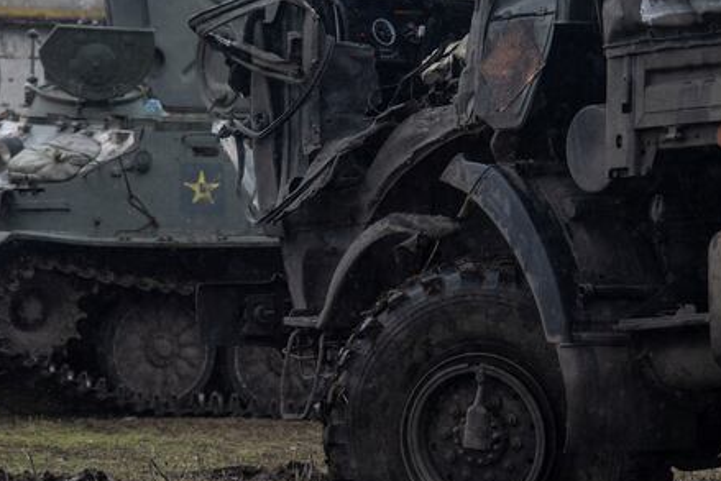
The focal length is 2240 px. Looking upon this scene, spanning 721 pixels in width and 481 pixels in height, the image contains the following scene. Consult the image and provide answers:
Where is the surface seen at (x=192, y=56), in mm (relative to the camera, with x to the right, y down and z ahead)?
(-1165, -1279, 15508)

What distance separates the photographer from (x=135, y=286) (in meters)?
14.1

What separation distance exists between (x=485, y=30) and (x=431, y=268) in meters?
0.87

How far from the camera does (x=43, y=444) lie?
11.8 m

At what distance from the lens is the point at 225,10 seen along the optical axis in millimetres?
8516

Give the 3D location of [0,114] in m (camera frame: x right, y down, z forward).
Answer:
(-2.47, -0.87, 15.27)

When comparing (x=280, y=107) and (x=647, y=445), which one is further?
(x=280, y=107)

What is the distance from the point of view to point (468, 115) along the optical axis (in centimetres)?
748

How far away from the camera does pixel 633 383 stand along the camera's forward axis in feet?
23.1

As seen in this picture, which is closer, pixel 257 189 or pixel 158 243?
pixel 257 189

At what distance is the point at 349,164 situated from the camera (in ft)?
26.9

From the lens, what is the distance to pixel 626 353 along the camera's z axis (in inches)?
277

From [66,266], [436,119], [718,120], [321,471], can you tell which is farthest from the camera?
[66,266]

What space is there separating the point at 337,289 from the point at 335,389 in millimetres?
412

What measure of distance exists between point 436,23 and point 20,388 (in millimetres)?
7914

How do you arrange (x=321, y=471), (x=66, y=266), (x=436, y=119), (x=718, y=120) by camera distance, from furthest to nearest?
(x=66, y=266) > (x=321, y=471) > (x=436, y=119) > (x=718, y=120)

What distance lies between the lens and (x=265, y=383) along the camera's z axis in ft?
46.8

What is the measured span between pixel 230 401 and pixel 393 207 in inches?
250

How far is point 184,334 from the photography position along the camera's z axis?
1435cm

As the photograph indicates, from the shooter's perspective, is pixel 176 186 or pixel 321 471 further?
pixel 176 186

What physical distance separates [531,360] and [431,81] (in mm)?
1333

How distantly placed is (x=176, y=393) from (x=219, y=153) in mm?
1553

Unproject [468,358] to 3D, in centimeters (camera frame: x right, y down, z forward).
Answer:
(35, 39, 735)
